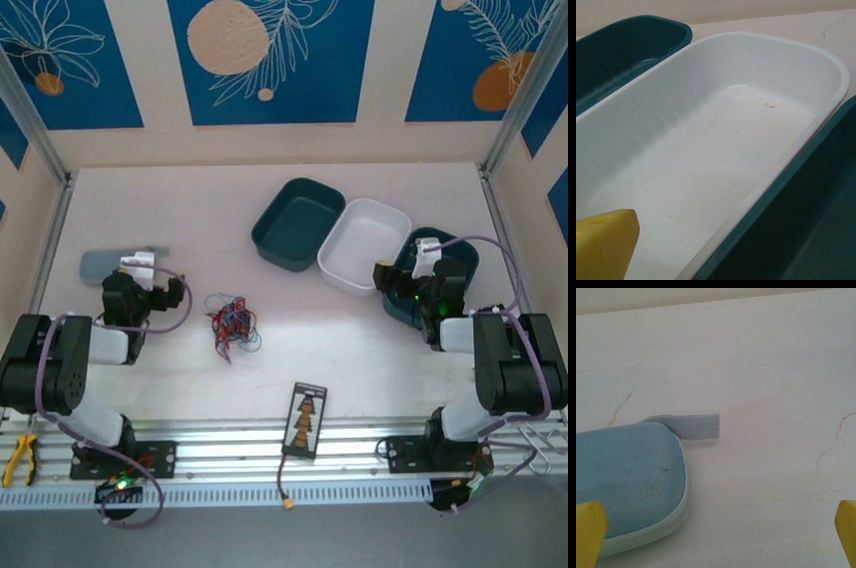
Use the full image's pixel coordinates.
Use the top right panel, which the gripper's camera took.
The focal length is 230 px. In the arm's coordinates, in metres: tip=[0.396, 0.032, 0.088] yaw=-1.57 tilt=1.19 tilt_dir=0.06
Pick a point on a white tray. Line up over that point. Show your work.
White tray: pixel (709, 146)
Going straight down, the gripper lands at: (756, 235)
Gap right in the image ≈ -0.052 m
Gap up in the image ≈ 0.104 m
Image right, in the arm's axes = (cos(yaw), sin(yaw)) = (cos(-1.57), sin(-1.57)) = (0.001, -1.000)
Image up, in the arm's axes = (-sin(yaw), cos(yaw)) = (1.000, 0.001)
Move = gap right × image right + gap up × image up = -0.052 × (0.001, -1.000) + 0.104 × (1.000, 0.001) = (0.104, 0.052) m
Target = tip + move = (0.396, 0.032) + (0.104, 0.052) = (0.500, 0.084) m
Length of the move = √(0.104² + 0.052²) = 0.116 m
Lined up before moving (within 0.02 m)? 0.116 ≥ 0.02, so no
